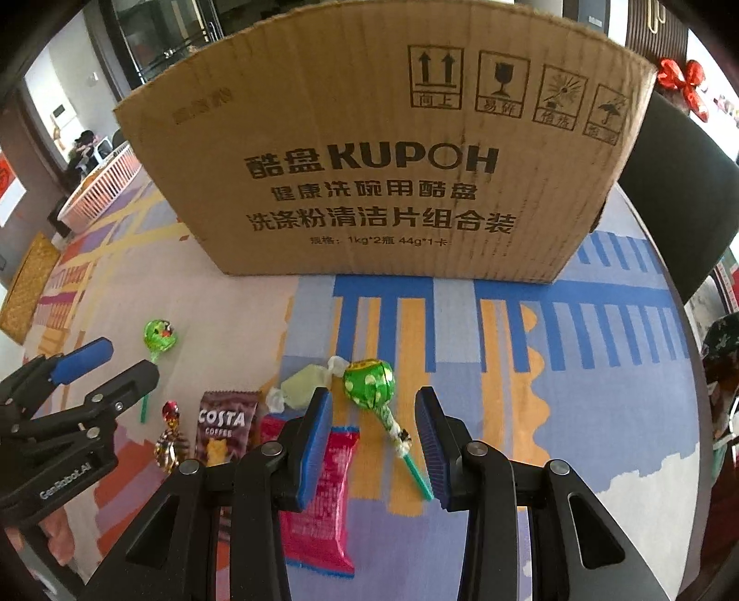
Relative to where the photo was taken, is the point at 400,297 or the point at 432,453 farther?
the point at 400,297

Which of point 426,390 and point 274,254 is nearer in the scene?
point 426,390

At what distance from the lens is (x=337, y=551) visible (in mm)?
97

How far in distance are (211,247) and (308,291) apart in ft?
0.239

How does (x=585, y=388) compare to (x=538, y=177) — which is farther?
(x=585, y=388)

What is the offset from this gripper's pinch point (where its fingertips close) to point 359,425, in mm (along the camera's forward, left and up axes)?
(9, 8, -18)

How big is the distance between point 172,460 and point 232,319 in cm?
10.3

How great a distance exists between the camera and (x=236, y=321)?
0.582 ft

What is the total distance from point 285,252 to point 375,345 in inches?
3.00

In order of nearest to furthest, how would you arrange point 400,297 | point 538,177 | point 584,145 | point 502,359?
point 584,145 < point 538,177 < point 502,359 < point 400,297

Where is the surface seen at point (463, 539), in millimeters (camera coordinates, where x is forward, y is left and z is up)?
(104, -44, -109)

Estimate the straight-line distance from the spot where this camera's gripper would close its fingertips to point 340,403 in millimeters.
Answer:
26

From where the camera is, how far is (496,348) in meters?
0.149

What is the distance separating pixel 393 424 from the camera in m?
0.128

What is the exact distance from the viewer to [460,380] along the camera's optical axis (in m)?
0.143

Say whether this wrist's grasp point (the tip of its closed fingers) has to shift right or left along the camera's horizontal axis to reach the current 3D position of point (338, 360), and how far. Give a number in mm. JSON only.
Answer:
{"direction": "left", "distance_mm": 20}

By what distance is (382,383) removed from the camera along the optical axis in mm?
127

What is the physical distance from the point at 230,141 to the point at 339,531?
17.5 cm

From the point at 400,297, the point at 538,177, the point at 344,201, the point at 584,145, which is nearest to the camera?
the point at 584,145

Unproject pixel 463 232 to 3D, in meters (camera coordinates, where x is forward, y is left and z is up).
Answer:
(0.130, -0.043, 0.042)

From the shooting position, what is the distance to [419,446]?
13.0cm

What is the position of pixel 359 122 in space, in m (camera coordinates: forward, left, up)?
(0.084, 0.005, 0.069)

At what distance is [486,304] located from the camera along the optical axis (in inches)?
6.38

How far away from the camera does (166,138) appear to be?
0.083 m

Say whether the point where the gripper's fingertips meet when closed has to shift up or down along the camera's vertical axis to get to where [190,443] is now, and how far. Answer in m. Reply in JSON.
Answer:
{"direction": "down", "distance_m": 0.042}

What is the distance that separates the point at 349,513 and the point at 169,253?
27.4cm

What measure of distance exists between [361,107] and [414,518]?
0.572 feet
